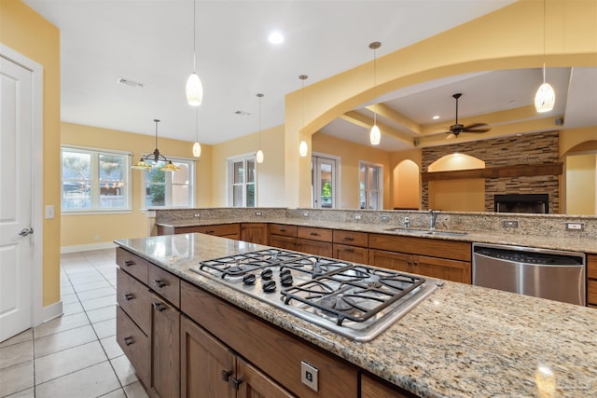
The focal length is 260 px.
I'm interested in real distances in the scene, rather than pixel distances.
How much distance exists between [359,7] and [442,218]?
2.34m

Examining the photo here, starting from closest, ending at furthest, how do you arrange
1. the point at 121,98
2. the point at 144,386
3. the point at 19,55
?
the point at 144,386 → the point at 19,55 → the point at 121,98

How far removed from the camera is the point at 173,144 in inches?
295

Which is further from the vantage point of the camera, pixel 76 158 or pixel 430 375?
pixel 76 158

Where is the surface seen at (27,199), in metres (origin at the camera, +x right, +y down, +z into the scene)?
(-2.54, 0.00, 2.44)

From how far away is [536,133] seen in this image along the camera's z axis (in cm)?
575

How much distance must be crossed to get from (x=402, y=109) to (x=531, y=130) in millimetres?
2761

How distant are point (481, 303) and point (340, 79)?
3.51 metres

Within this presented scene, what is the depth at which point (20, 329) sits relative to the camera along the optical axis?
92.4 inches

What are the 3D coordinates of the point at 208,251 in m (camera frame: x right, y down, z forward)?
(-0.57, 0.33, 1.66)

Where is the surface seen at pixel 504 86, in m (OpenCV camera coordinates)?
(3.27, -1.79, 4.13)

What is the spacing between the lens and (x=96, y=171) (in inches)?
242

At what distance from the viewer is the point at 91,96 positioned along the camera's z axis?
4406mm

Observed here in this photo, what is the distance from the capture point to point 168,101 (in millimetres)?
4660

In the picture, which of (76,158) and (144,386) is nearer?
(144,386)

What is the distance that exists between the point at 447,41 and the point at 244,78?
8.53ft

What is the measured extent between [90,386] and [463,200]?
26.0ft

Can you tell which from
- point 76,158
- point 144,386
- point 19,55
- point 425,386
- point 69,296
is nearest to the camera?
point 425,386

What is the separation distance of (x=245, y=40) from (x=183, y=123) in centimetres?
380

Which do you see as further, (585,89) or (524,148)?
(524,148)

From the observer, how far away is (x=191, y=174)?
7.98 meters

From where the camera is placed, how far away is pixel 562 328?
0.69m

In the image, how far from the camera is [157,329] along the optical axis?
4.56 feet
